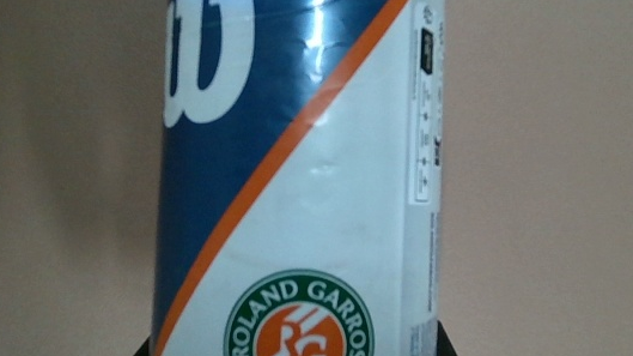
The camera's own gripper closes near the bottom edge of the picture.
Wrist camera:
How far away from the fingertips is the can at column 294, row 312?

8.2 cm

